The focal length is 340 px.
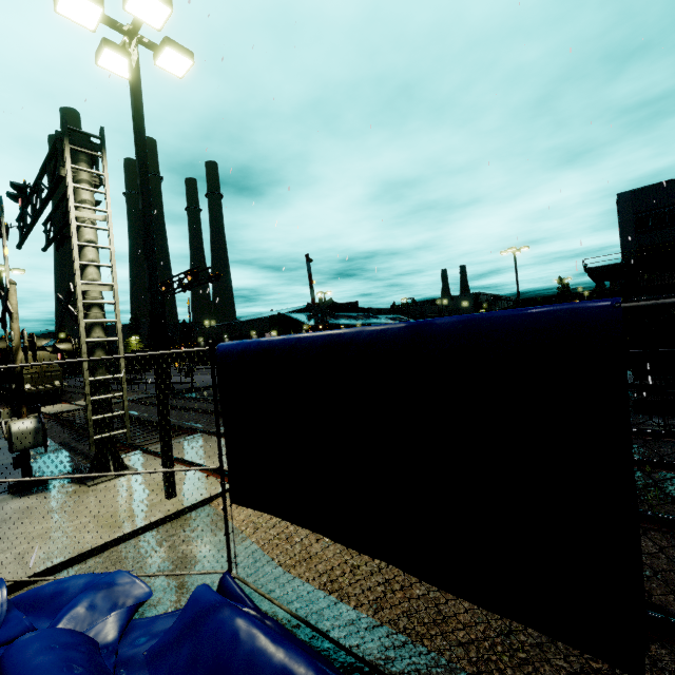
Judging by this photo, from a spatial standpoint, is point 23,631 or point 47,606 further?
point 47,606

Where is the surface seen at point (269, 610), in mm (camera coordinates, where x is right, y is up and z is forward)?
(-806, -3231, 4000)

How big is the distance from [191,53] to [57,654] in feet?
34.6

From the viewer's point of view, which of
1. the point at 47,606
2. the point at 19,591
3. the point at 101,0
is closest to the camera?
the point at 47,606

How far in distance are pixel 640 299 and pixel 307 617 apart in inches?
536

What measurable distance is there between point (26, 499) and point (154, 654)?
6.70m

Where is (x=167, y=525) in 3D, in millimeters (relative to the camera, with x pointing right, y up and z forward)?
(-3125, -3454, 6191)

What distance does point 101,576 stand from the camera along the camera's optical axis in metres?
4.54

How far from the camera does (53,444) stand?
13.8 metres

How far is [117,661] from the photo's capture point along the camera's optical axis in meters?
3.44

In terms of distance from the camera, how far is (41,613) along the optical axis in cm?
414

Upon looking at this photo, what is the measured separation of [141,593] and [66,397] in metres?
35.0

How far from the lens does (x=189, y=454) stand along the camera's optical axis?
9.98 meters

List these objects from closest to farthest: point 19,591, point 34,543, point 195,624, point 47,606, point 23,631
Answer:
point 195,624 → point 23,631 → point 47,606 → point 19,591 → point 34,543

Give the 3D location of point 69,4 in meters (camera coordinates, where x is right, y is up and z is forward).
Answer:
(-5.04, 6.25, 6.34)

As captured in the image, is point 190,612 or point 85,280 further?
point 85,280

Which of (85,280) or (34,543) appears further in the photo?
(85,280)

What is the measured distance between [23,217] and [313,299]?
11.6 m

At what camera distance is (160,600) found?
14.2ft

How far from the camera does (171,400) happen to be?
23281 mm

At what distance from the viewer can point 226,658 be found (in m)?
3.04

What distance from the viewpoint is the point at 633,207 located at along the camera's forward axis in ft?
108

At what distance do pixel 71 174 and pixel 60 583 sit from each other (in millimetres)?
8569
